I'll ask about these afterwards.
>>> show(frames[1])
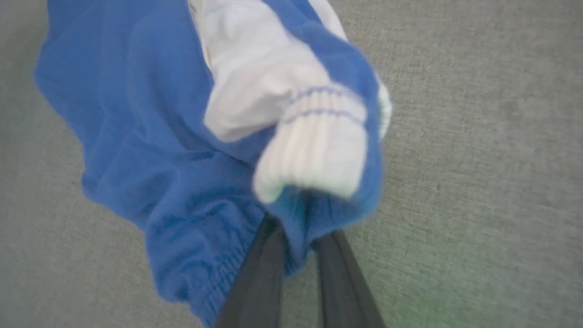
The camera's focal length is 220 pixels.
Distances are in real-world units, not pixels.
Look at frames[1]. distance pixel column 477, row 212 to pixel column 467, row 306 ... 3.4 cm
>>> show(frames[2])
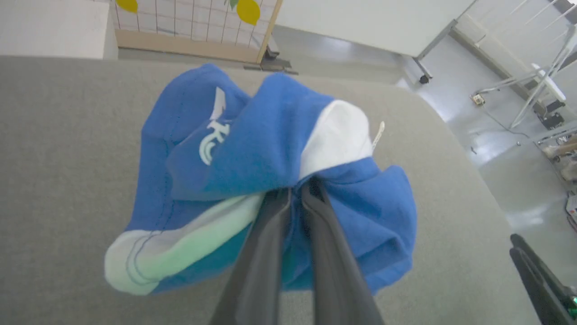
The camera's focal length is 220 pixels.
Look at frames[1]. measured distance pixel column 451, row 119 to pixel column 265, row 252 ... 9.0 cm
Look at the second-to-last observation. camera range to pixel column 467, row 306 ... 7.9 cm
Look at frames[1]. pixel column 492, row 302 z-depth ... 7.7 cm
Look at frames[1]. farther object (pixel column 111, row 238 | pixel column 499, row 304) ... pixel column 111, row 238
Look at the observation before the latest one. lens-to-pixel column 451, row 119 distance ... 9.2 cm
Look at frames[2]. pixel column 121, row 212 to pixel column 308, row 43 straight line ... 120.9 cm
